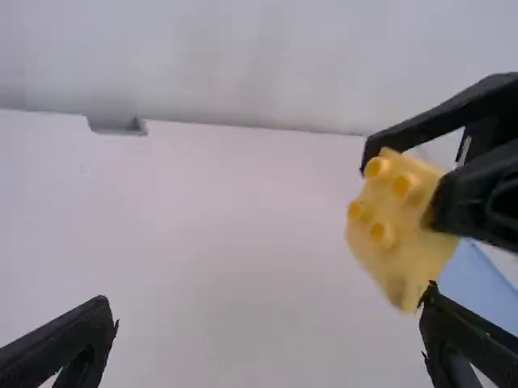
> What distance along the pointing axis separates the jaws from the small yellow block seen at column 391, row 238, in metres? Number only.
0.011
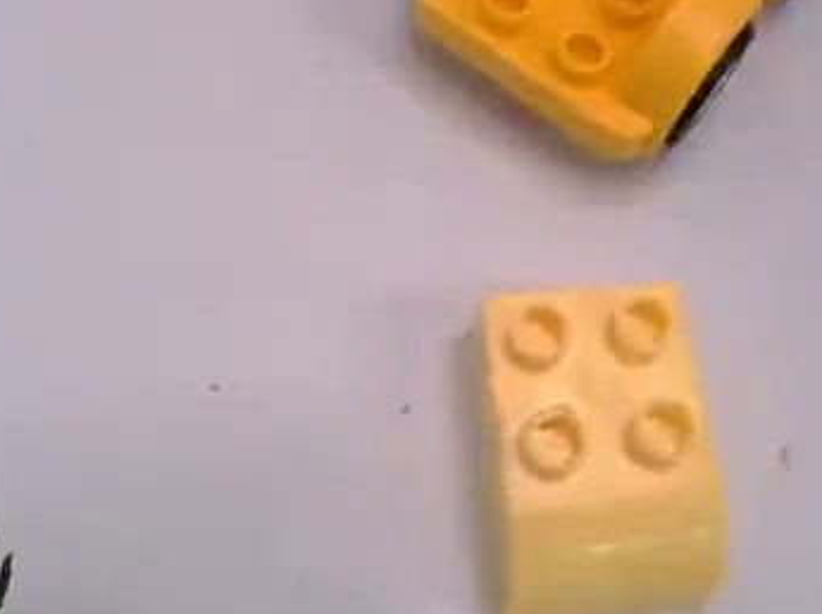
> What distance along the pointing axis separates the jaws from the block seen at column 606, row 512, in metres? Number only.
0.029
